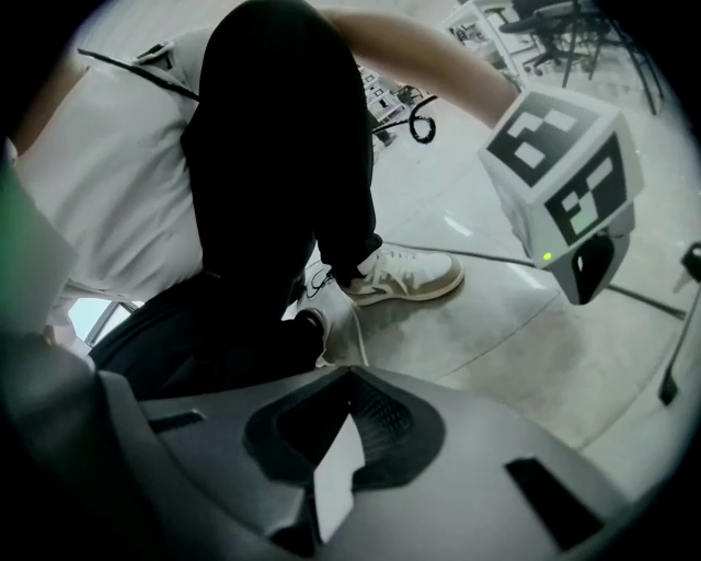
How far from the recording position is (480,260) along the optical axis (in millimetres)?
257

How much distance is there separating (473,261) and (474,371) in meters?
0.19

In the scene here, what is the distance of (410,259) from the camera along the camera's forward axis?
1.024 feet

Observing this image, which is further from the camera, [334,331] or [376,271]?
[334,331]

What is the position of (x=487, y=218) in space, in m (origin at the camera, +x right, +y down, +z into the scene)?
(0.287, -0.137, 0.278)

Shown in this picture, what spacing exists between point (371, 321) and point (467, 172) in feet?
1.71

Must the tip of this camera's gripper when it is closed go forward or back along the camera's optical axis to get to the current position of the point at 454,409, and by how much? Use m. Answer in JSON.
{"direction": "back", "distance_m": 0.056}

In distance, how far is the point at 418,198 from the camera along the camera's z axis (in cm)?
48.9

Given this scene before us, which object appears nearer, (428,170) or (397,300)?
(397,300)

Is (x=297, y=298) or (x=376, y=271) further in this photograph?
(x=297, y=298)

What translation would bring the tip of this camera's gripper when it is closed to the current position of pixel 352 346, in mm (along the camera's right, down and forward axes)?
(8, 94, 263)

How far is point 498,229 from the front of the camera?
25.1cm

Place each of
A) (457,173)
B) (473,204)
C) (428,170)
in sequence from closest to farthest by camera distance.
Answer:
(473,204) < (457,173) < (428,170)

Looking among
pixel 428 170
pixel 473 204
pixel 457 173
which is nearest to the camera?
pixel 473 204

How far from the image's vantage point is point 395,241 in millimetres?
459

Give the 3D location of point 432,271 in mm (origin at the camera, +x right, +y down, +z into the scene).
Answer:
(140, -22, 273)

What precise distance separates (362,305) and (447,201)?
1.207 ft

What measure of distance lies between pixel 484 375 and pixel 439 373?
0.216 ft

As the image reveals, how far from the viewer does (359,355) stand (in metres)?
0.34

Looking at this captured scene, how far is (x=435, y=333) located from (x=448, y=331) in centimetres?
2.2

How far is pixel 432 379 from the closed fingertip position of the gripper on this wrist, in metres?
0.20

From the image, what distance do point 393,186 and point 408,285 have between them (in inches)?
23.16

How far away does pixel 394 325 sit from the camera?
1.051 feet

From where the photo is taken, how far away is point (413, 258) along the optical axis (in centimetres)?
31.0

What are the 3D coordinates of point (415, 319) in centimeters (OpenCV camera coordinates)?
(12.0, 6.7, 29.5)

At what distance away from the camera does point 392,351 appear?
0.964 feet

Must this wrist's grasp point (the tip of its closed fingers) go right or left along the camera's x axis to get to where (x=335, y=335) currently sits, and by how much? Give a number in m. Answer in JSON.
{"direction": "left", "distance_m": 0.036}
